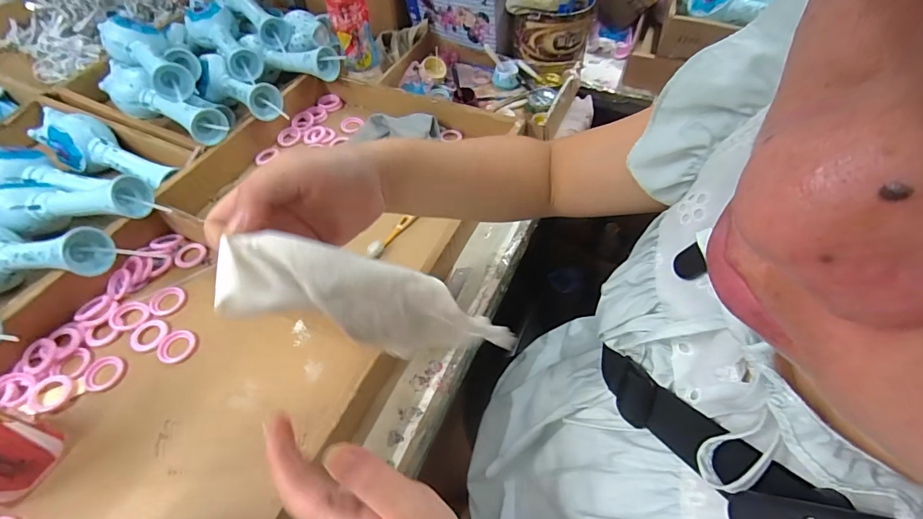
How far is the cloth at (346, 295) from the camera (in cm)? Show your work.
Edges: (215, 266), (516, 339)
True size ≈ 19.3 cm
Size in the image = √((516 − 215)² + (339 − 266)²) = 310 px
Focal length ≈ 420 px
Distance = focal length × true size ÷ size in the image = 420 × 19.3 ÷ 310 = 26.1 cm
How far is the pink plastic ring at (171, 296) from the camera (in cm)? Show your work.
Edges: (149, 310), (186, 292)
True size ≈ 4.8 cm
Size in the image = √((186 − 149)² + (310 − 292)²) = 41 px
Distance = focal length × true size ÷ size in the image = 420 × 4.8 ÷ 41 = 49.2 cm
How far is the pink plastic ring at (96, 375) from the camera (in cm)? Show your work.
Edges: (84, 374), (124, 374)
True size ≈ 4.2 cm
Size in the image = 124 − 84 = 40 px
Distance = focal length × true size ÷ size in the image = 420 × 4.2 ÷ 40 = 44.1 cm
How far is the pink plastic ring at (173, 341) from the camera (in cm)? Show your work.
Edges: (157, 347), (197, 347)
True size ≈ 4.3 cm
Size in the image = 197 − 157 = 40 px
Distance = focal length × true size ÷ size in the image = 420 × 4.3 ÷ 40 = 45.1 cm
